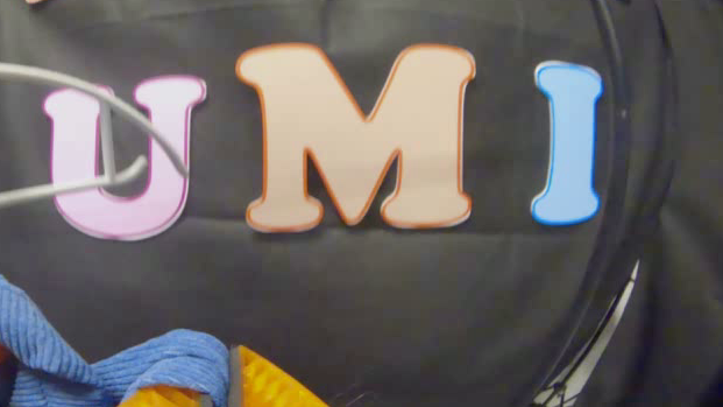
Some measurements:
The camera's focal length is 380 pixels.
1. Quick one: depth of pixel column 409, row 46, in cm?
52.8
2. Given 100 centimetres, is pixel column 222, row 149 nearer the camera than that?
yes
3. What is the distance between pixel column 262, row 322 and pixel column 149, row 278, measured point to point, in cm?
20.8
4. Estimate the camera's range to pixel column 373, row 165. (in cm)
56.3
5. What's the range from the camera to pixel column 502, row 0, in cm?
52.4
